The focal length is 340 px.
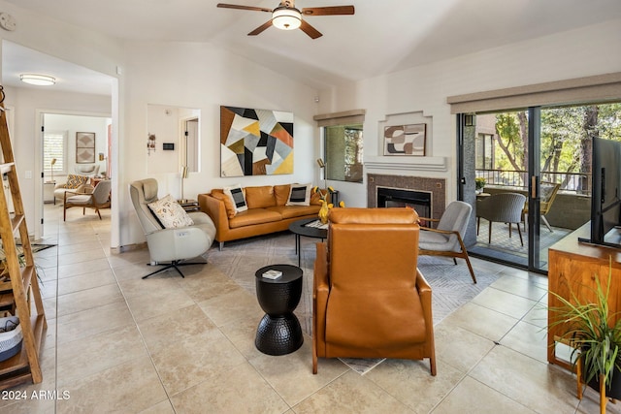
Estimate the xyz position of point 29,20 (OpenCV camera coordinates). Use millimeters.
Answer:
(-2798, -1855, 3352)

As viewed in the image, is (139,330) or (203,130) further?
(203,130)

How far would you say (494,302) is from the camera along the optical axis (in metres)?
3.15

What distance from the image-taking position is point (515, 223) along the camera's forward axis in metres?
4.54

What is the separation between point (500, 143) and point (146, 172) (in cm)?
499

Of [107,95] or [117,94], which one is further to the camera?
[107,95]

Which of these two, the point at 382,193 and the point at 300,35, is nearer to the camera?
the point at 300,35

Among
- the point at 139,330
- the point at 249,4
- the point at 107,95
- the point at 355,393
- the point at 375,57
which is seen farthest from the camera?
the point at 107,95

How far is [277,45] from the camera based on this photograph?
5156 millimetres

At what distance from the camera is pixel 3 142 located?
2311 millimetres

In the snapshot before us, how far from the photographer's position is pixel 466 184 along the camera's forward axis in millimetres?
4645

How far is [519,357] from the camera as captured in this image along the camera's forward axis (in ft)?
7.55

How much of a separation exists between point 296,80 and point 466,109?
3.33 metres

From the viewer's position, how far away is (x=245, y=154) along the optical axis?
19.5 feet

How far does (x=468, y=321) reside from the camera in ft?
9.21

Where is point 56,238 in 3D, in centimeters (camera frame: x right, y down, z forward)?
(-424, 54, 563)

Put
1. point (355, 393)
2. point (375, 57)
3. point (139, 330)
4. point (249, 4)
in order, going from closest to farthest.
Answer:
point (355, 393), point (139, 330), point (249, 4), point (375, 57)

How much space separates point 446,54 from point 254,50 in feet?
9.69

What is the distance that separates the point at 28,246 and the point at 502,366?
3421 mm

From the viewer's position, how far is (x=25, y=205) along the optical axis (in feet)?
17.4

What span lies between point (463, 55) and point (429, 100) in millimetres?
693

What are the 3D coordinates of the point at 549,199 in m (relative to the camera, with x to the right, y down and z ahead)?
(2.79, -0.09, 3.93)

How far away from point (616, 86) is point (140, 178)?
226 inches
